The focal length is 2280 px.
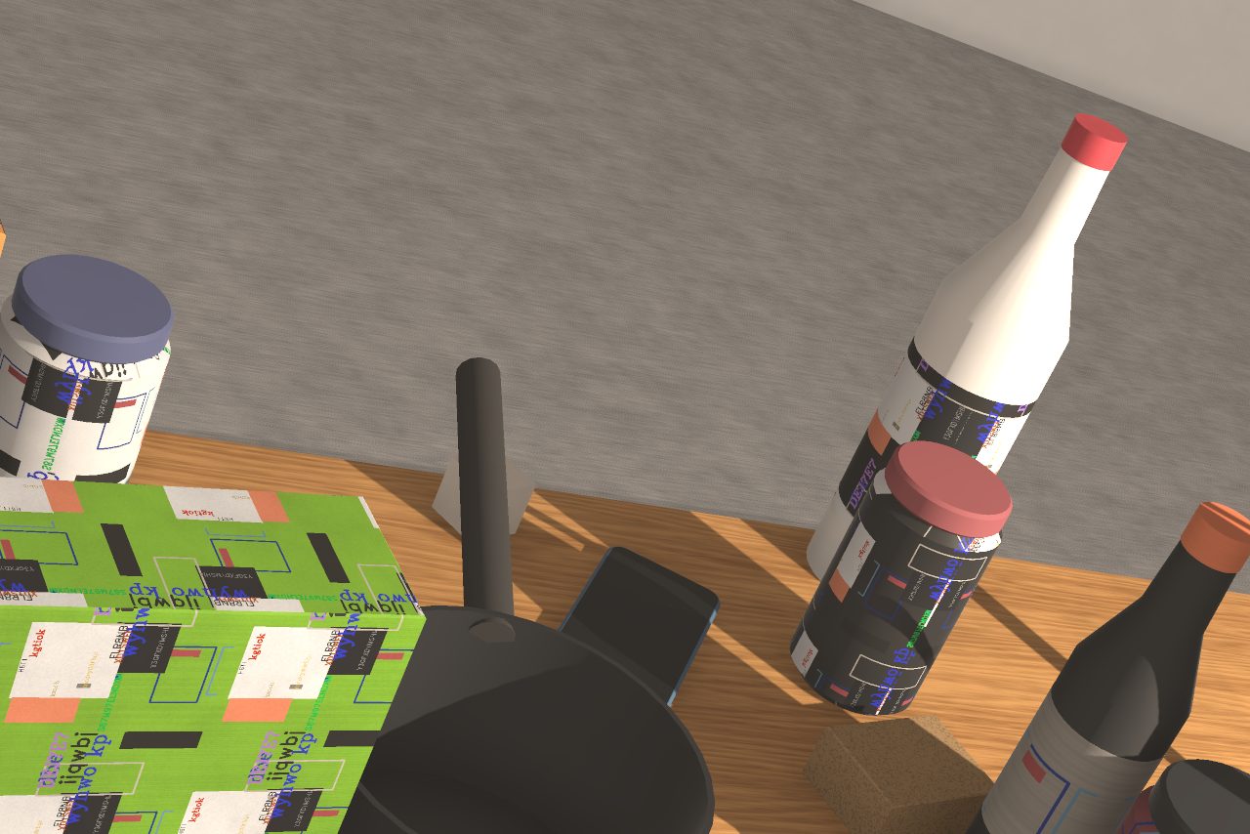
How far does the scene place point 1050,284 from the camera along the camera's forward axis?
1.212 m

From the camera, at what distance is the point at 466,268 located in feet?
9.414

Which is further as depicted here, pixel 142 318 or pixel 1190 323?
pixel 1190 323

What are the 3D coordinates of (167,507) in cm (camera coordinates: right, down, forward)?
(-15.0, 3.0, 74.6)

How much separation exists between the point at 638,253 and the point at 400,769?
6.932 feet

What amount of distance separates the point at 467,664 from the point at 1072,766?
0.934 feet

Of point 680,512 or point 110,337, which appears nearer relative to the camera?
point 110,337

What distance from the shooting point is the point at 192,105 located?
9.735 ft

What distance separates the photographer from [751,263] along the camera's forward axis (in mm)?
3211

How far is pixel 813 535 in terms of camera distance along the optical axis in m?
1.327

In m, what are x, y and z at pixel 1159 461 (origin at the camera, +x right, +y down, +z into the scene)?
(0.741, 0.062, 3.162)

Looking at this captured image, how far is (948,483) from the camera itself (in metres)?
1.160

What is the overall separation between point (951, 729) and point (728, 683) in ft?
0.436

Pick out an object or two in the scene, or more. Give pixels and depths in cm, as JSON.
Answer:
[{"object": "bottle", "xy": [1120, 695], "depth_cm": 103.1}]

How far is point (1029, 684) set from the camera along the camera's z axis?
1.298m

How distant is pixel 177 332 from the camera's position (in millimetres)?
2482

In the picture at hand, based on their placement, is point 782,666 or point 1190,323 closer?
point 782,666

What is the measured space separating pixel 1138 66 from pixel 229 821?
13.112 feet
